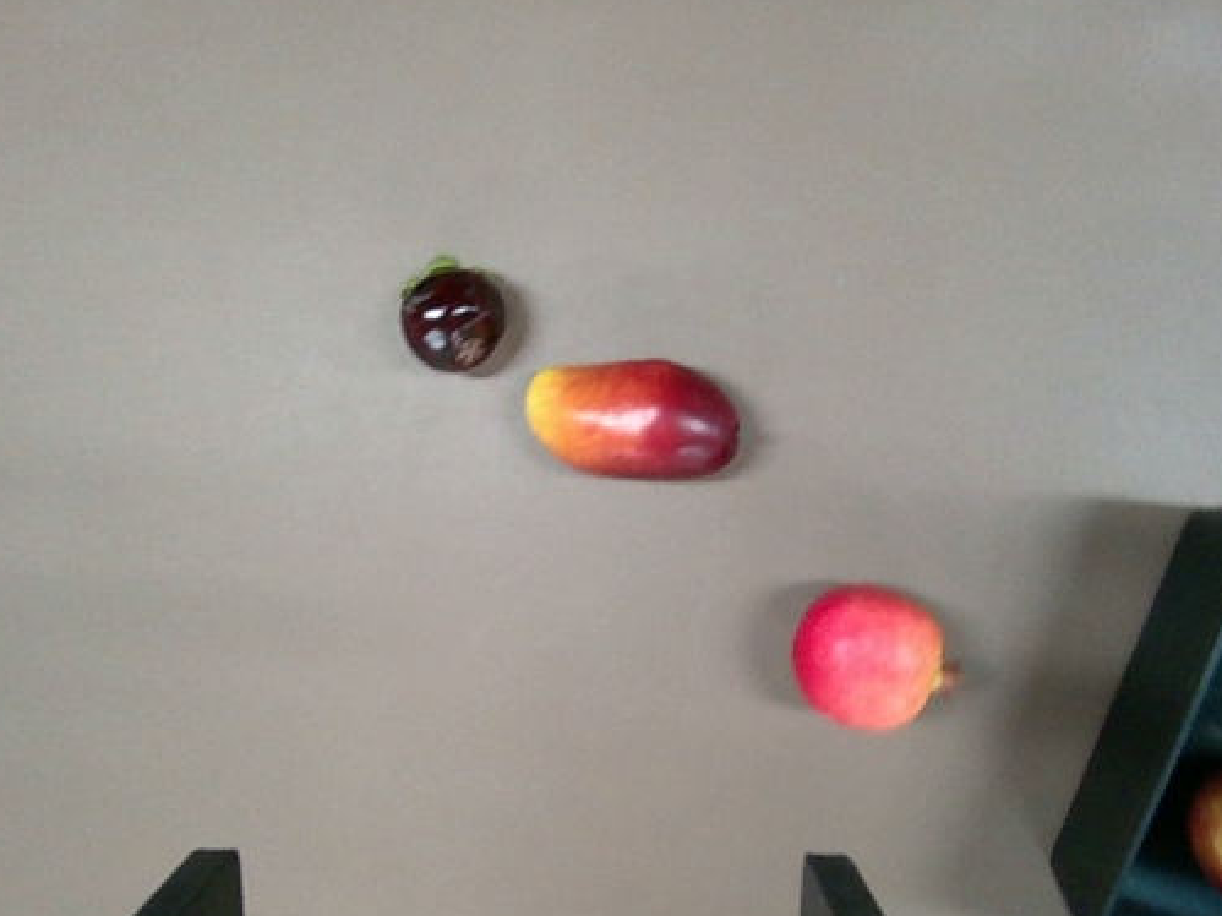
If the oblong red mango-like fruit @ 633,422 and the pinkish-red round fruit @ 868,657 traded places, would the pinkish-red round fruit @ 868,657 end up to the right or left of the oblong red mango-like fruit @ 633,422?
Left.
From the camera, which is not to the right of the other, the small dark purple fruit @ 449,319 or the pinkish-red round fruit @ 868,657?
The small dark purple fruit.
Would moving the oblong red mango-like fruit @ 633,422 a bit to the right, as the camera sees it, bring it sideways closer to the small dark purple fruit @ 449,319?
No.
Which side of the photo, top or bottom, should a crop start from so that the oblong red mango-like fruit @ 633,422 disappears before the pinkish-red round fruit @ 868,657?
Top.
